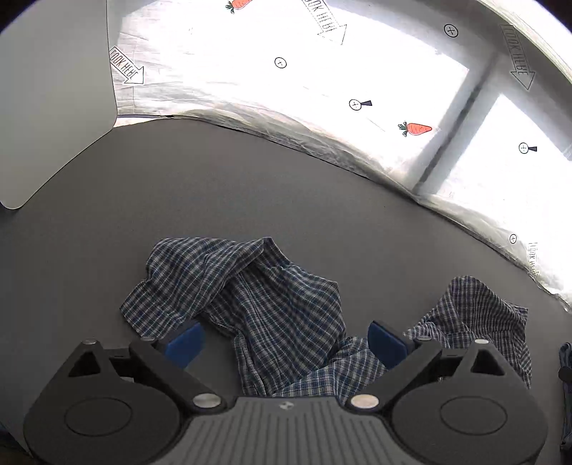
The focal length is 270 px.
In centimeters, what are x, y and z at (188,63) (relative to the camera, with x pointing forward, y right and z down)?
(49.2, -23.6, -48.5)

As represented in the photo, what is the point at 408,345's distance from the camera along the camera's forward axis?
10.0cm

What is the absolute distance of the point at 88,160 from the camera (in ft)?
1.475

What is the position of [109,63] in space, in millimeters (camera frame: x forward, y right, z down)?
(409, -429, -483)

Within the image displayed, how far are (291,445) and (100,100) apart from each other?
2.431ft

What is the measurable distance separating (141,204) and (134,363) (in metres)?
0.400

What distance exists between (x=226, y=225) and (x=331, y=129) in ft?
1.153

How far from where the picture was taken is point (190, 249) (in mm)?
333

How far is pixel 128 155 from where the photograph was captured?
47.7cm

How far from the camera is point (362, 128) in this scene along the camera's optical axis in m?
0.527

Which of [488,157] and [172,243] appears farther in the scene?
[488,157]

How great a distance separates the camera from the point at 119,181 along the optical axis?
42.7 centimetres

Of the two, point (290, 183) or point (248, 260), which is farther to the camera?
point (290, 183)

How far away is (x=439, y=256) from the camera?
1.618 ft

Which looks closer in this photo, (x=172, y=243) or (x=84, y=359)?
(x=84, y=359)

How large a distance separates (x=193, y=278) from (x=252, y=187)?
236 mm

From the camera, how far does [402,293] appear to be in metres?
0.416

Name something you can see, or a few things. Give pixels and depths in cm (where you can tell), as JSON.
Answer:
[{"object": "dark grey table", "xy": [250, 185], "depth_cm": 48.4}, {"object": "white panel", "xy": [54, 107]}, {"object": "backlit white sheet", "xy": [321, 89], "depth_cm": 48.9}]
